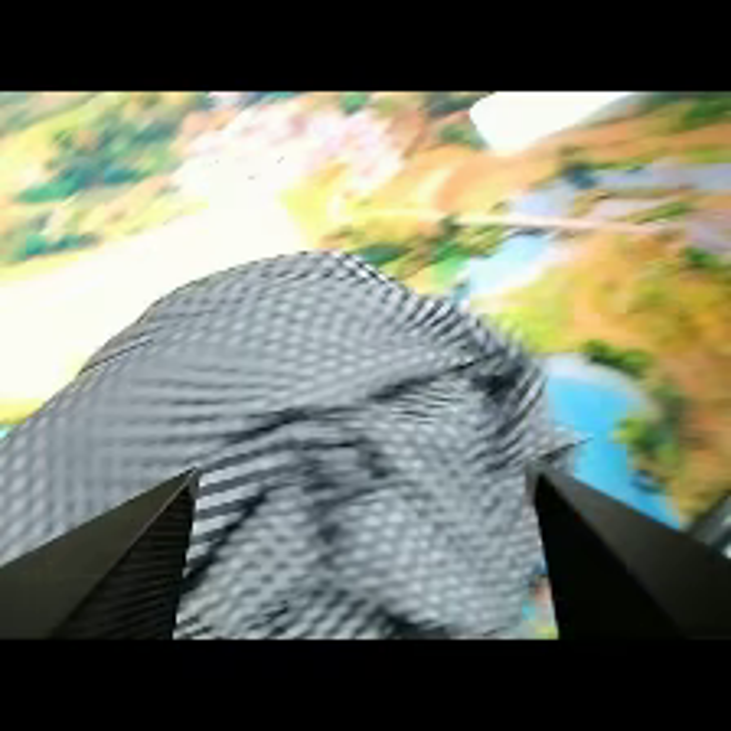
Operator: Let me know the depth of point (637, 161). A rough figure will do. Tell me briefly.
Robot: About 633 millimetres from the camera.
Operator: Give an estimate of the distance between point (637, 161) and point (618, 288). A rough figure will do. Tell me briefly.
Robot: Around 122 millimetres, point to point.
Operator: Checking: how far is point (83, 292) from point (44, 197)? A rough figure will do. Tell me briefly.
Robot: Approximately 68 millimetres.
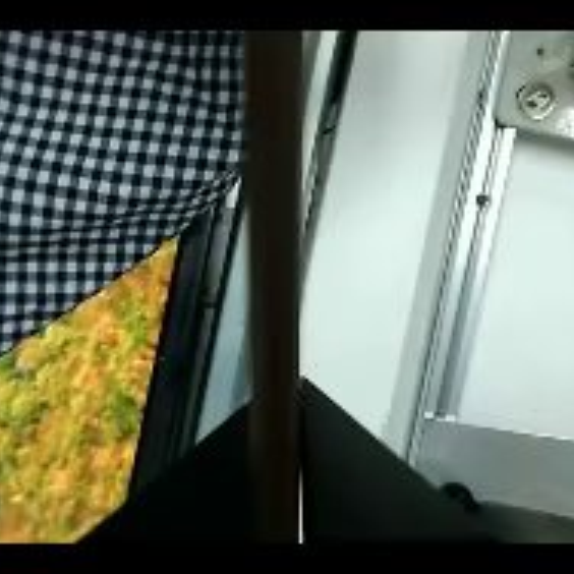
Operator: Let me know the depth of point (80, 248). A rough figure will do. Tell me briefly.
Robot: About 375 millimetres from the camera.
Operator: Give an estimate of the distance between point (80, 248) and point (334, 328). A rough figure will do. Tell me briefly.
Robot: Around 142 millimetres, point to point.
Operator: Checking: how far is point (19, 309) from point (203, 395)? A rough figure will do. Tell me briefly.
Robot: Approximately 105 millimetres.
